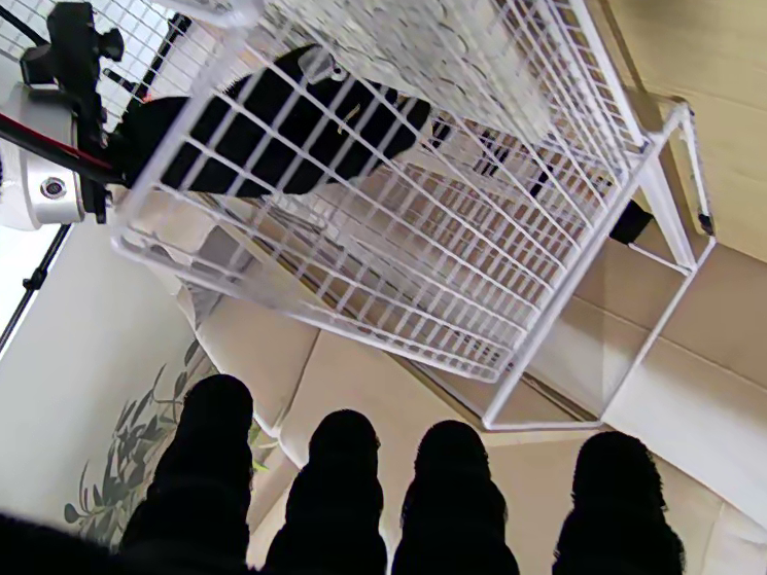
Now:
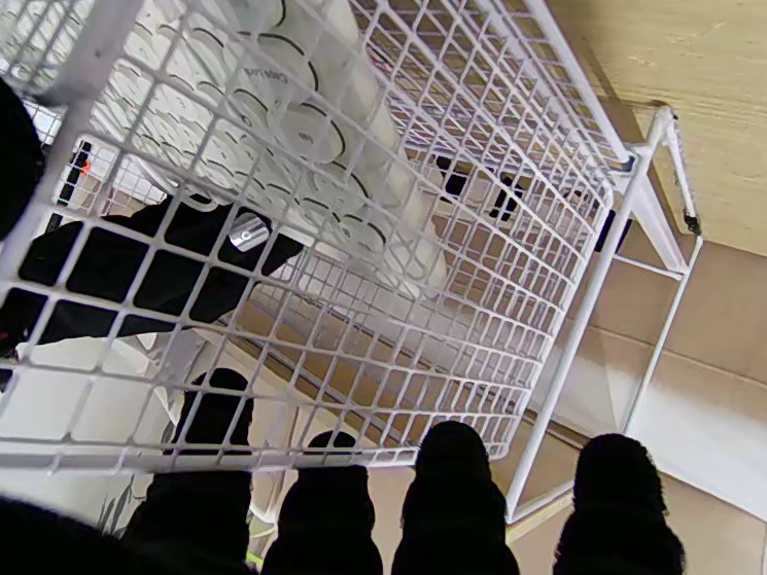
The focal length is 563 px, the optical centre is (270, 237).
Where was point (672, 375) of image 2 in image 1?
[662, 360]
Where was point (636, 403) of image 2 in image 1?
[624, 380]
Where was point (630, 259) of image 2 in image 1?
[643, 250]
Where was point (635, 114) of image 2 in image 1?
[659, 107]
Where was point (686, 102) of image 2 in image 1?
[700, 100]
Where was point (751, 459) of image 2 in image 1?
[718, 442]
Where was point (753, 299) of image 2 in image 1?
[751, 301]
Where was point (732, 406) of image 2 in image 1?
[711, 394]
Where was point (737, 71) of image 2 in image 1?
[744, 77]
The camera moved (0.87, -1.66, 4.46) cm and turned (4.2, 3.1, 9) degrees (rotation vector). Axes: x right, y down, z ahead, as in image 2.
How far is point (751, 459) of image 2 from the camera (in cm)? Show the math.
Match in image 1: (718, 442)
Lens distortion: small
Without the rotation = (718, 442) rotated by (-4.2, -3.1, -9) degrees = (709, 410)
Shift in y = 410 - 459 = -49 px
Pixels from centre = 410 - 237 = 173 px
Depth = (focal length * move down - pixels from centre * move ahead) / shift = (563 * (-1.66) - 173 * 4.46) / (-49) = (-934.58 - 771.58) / (-49) = -1706.16 / (-49) = 34.8 cm
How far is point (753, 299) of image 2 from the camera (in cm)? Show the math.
Match in image 1: (751, 301)
Lens distortion: small
Without the rotation = (751, 301) rotated by (-4.2, -3.1, -9) degrees = (710, 268)
Shift in x = 710 - 753 = -43 px
Pixels from centre = 710 - 270 = 440 px
Depth = (focal length * move right - pixels from centre * move ahead) / shift = (563 * 0.87 - 440 * 4.46) / (-43) = (489.81 - 1962.4) / (-43) = -1472.59 / (-43) = 34.2 cm
